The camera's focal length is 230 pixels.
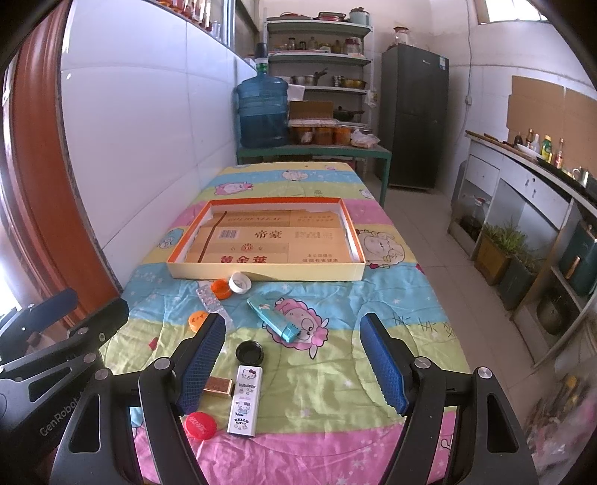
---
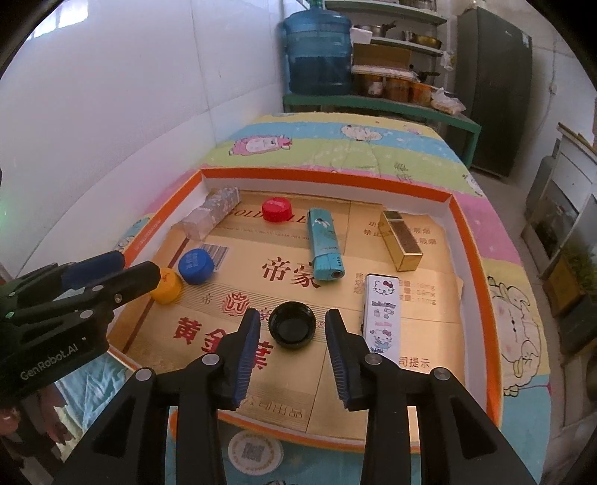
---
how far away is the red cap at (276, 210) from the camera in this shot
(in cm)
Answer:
Approx. 22.1 cm
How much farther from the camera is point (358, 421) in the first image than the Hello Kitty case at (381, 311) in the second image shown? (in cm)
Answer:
3.5 cm
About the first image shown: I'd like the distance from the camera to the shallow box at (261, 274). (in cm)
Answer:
Approx. 32.8 cm
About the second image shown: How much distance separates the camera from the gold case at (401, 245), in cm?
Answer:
Approx. 16.8 cm
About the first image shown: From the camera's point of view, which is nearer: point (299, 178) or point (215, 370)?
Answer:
Point (215, 370)
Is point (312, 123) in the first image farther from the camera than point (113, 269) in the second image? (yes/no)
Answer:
Yes
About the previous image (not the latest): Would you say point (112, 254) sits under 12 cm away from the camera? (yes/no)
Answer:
No
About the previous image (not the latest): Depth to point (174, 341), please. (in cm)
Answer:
Approx. 24.9 cm
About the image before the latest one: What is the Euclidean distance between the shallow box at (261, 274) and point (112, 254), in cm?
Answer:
Approx. 26.4 cm
